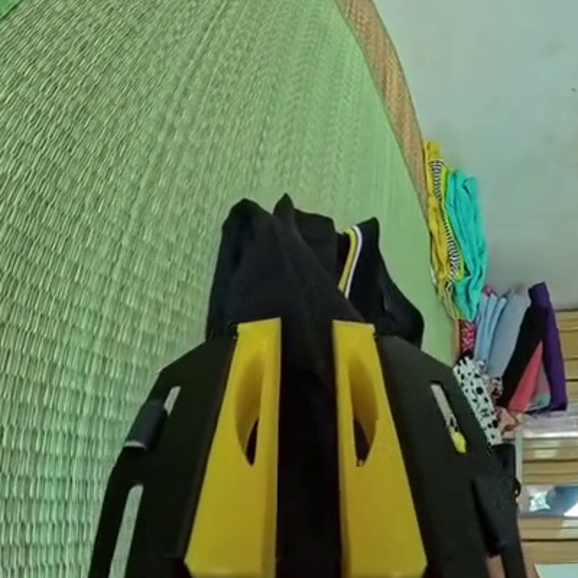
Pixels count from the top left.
**Question:** From where this photo was taken, how far away is the point at (x=177, y=161)? Report lengths in inches.
**Answer:** ~7.5 inches

**Question:** Check whether the distance from the camera to the point at (x=84, y=518) exceeds 9 inches.
**Answer:** nope

**Question:** What depth would a depth sensor at the camera report for the point at (x=224, y=28)? Report lengths in inches.
**Answer:** ~9.4 inches

**Question:** In this picture, how far from the camera is the point at (x=139, y=361)? Report lengths in inches.
**Answer:** ~6.4 inches

**Question:** Which one is less deep in the scene, the point at (x=166, y=250) or the point at (x=398, y=242)?
**Answer:** the point at (x=166, y=250)

